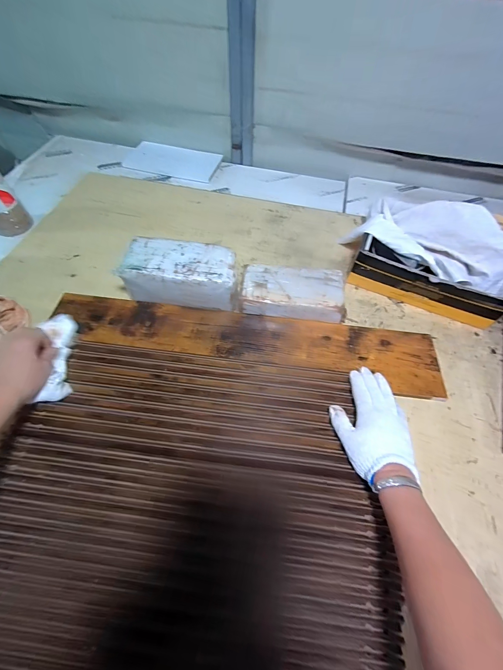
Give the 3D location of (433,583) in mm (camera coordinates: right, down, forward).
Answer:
(159, 218, 249)

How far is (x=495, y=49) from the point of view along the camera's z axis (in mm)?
701

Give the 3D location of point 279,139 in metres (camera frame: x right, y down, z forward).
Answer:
(0.085, -0.605, 0.879)

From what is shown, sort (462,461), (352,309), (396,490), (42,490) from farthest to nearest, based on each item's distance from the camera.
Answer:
(352,309) → (462,461) → (42,490) → (396,490)

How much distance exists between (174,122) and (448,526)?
1.219 m

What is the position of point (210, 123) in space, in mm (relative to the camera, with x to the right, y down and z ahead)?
(-130, -668, 900)

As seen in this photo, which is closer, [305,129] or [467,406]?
[467,406]

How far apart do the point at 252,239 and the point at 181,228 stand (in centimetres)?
18.9

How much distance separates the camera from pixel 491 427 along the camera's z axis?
1.600ft

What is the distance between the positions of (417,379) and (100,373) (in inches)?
21.90

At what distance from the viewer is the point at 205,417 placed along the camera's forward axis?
1.473 feet

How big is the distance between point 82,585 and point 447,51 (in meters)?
1.291

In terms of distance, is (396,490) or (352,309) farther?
(352,309)

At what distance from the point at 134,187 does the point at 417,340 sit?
0.835 metres

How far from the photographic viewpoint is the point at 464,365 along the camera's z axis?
552mm

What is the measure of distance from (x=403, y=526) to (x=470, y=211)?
64.4cm

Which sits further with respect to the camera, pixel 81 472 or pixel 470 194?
pixel 470 194

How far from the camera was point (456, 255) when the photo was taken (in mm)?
561

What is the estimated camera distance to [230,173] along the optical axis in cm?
90.7

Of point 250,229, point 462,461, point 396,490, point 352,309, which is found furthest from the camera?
point 250,229

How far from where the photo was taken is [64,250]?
0.662 metres

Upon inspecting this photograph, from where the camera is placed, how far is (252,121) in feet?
2.727

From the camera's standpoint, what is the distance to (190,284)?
530 millimetres
